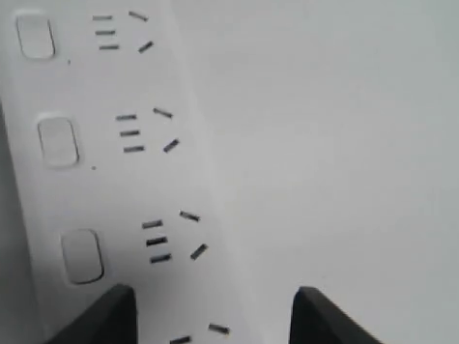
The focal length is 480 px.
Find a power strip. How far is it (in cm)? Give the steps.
Position in the image: (109, 159)
Endpoints: (32, 260), (214, 210)
Apparent span = √((214 − 32)² + (260 − 210)²) = 189 px
Physical span ≈ 6.7 cm
Depth = focal length × physical span ÷ apparent span = 480 × 6.7 ÷ 189 = 17.0 cm
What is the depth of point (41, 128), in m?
0.170
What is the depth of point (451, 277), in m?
0.241
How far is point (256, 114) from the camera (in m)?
0.231
